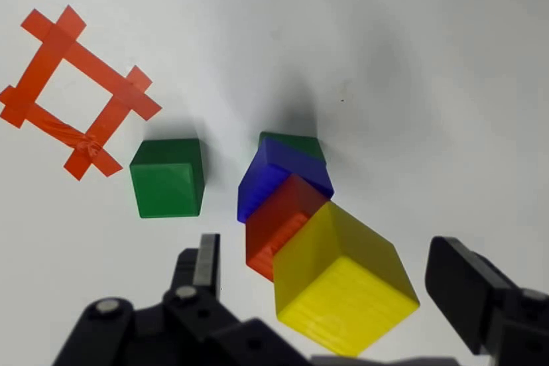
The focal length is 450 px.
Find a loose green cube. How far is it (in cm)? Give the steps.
Pixel: (168, 183)
Edges: (165, 138), (169, 218)
Apparent size = √((169 - 165)² + (218 - 138)²) = 80 px
True size ≈ 6.7 cm
Distance from the camera = focal length · true size / apparent size = 450 · 6.7 / 80 = 37.7 cm
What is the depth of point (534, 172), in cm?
39.3
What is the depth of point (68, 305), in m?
0.488
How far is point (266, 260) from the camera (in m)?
0.260
